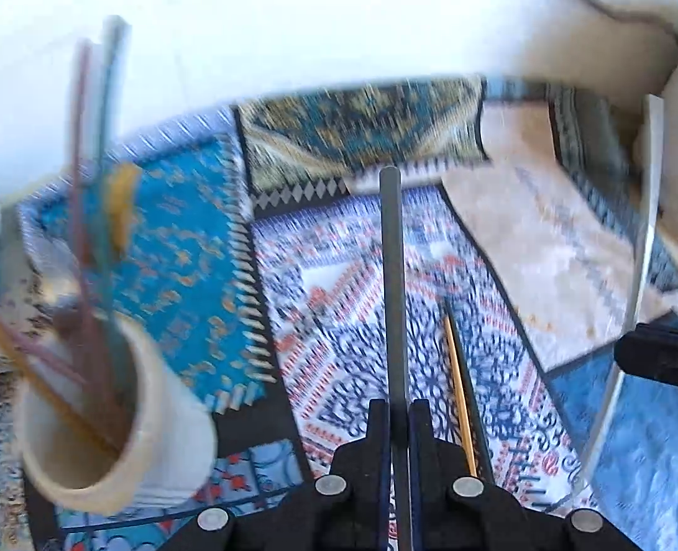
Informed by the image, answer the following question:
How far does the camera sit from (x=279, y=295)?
26.9cm

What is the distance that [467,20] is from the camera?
0.28 meters

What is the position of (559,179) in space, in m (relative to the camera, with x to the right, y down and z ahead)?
(0.234, -0.112, 0.357)

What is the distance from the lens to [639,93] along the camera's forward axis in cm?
35.1

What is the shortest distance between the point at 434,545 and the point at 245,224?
0.28 m

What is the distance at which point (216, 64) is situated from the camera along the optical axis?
27.9 cm

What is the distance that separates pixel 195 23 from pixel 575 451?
1.399 feet

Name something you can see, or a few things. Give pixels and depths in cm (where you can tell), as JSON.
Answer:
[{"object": "cream cup", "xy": [153, 413], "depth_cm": 13.3}, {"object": "patterned cloth", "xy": [557, 239], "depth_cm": 30.3}, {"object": "grey chopstick", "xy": [395, 289]}, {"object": "yellow chopstick", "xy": [458, 382], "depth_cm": 22.9}, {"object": "white chopstick", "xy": [647, 227]}]

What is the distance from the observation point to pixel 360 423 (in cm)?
21.8

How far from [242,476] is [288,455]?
3.2 centimetres

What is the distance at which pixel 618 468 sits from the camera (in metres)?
0.19

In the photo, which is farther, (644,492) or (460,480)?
(644,492)

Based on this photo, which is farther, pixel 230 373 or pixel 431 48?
pixel 431 48

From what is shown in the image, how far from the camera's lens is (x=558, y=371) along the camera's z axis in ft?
0.77

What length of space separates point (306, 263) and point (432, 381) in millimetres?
126

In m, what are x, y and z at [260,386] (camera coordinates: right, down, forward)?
(-0.051, 0.069, 0.231)

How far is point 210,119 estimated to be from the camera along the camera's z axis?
304 mm

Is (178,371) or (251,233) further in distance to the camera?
(251,233)
